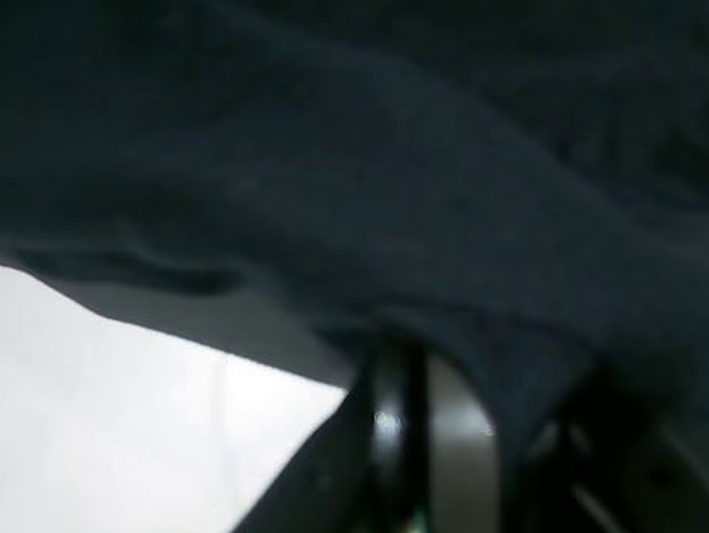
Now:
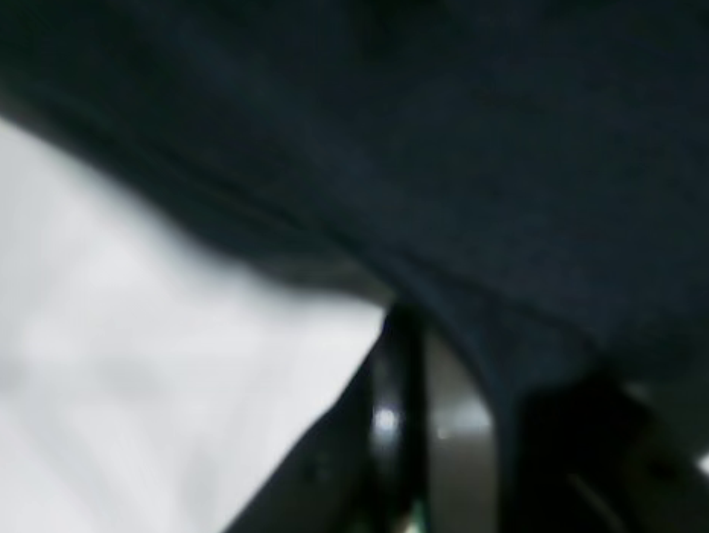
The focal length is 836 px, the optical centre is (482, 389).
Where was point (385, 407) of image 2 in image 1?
on the gripper
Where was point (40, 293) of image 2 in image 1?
out of view
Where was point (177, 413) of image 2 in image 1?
out of view
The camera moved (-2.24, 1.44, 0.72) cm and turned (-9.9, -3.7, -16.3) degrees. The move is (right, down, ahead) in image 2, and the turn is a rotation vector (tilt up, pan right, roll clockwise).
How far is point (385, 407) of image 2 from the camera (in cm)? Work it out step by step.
Same point in image 1: it moves with the camera, so can't triangulate
Estimated depth ~ 9.7 cm
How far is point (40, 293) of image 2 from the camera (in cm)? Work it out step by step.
Same point in image 1: out of view, so can't triangulate
Estimated depth ~ 27.5 cm
